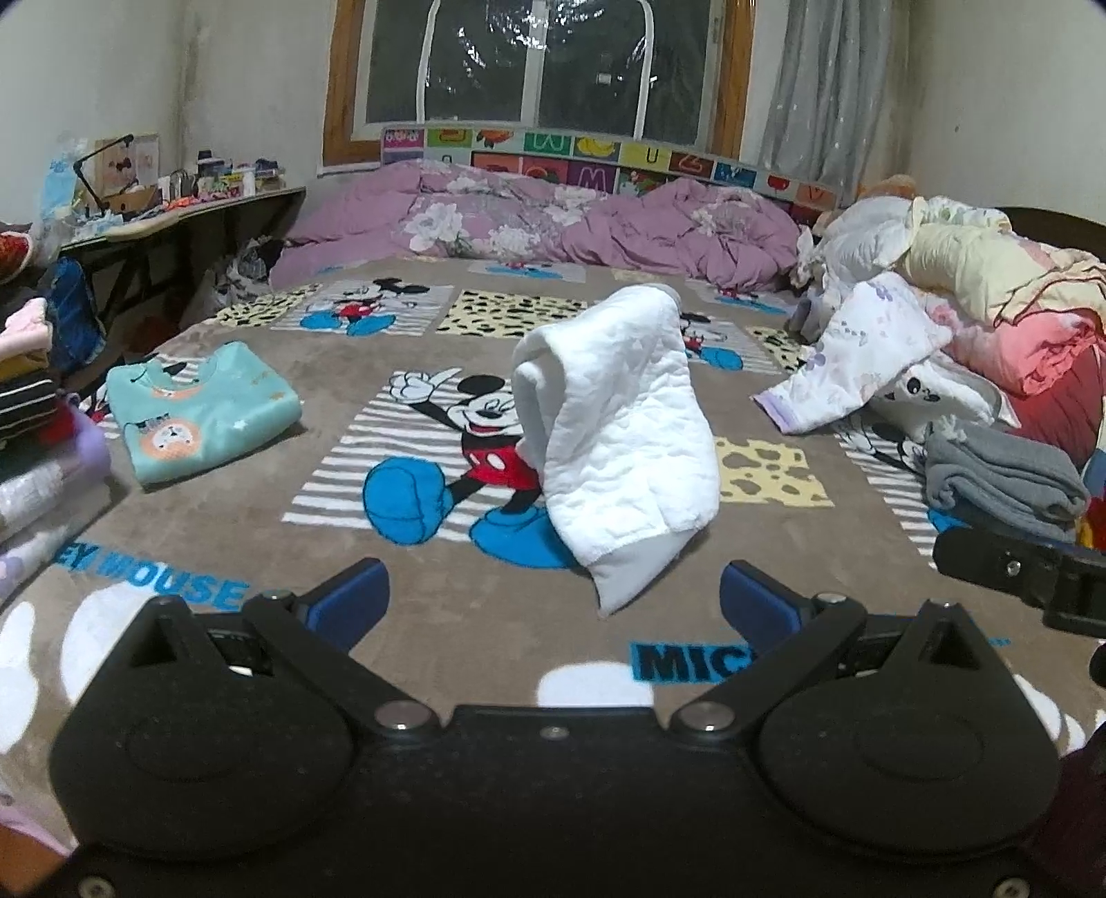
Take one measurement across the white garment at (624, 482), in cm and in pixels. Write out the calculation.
True span ≈ 19.5 cm
Opposite edges: (583, 312), (649, 582)
Span in pixels = √((649 - 583)² + (582 - 312)²) = 278 px
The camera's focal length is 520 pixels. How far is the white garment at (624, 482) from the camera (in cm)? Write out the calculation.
Depth = focal length × true span / span in pixels = 520 × 19.5 / 278 = 36.5 cm
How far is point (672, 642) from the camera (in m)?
0.321
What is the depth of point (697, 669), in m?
0.303
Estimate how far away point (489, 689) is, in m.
0.277
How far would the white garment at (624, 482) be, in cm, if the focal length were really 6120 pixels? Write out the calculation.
Depth = focal length × true span / span in pixels = 6120 × 19.5 / 278 = 429.3 cm
